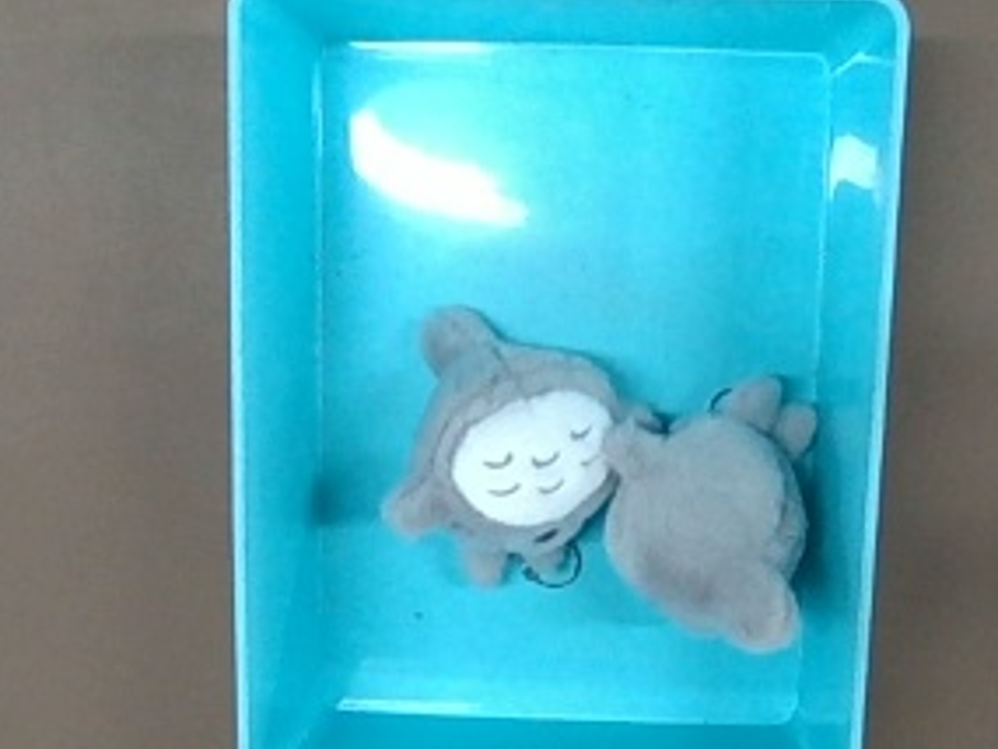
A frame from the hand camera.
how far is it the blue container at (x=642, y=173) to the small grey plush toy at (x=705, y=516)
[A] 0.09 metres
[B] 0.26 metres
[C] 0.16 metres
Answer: C
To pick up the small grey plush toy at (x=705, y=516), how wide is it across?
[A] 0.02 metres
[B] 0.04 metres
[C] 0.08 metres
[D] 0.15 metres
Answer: C
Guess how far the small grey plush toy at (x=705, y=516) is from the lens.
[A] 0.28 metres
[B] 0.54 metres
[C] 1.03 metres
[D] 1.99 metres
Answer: B
